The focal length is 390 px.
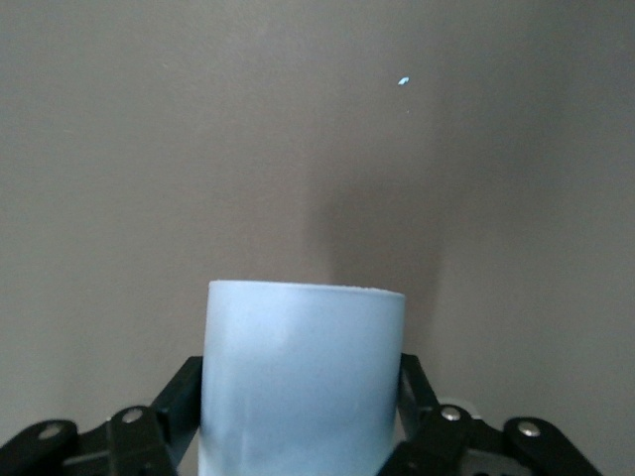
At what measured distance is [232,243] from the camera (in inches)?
10.58

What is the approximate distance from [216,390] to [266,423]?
2.0cm

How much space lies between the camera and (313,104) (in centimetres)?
26.3

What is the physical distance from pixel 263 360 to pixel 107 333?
217 millimetres

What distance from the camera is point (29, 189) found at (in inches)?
10.76

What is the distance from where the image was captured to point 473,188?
261mm

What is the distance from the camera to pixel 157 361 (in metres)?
0.274

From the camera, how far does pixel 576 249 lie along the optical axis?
0.260 meters

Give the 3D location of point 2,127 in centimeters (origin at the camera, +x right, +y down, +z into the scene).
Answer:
(-22.8, -8.0, 27.2)

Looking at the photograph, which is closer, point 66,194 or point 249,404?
point 249,404

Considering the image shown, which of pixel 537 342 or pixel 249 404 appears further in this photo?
pixel 537 342

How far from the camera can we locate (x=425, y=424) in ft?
0.344

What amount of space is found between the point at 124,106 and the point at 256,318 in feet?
0.750

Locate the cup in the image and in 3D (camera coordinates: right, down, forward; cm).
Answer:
(303,383), at (-0.5, 4.1, 10.8)

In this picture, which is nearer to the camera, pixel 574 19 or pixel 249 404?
pixel 249 404

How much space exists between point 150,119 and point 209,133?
44 mm

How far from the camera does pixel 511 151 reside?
10.21 inches

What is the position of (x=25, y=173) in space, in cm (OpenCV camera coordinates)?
(-21.2, -4.8, 27.3)
